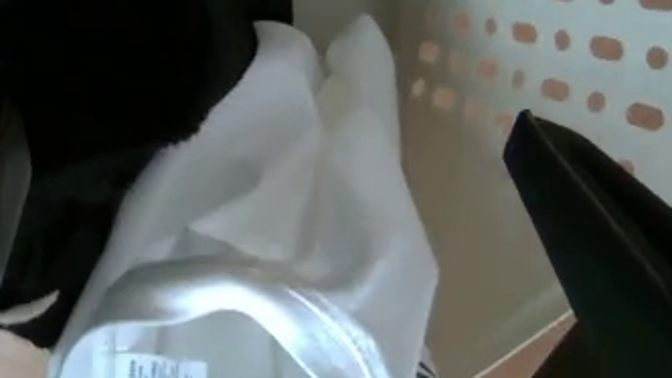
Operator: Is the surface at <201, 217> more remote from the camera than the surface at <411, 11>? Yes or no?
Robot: No.
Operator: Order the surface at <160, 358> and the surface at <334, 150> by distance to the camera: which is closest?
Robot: The surface at <160, 358>.
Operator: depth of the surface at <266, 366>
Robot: About 277 millimetres.
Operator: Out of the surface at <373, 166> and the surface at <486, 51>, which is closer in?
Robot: The surface at <373, 166>.
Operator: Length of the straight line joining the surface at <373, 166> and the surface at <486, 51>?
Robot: About 203 millimetres.
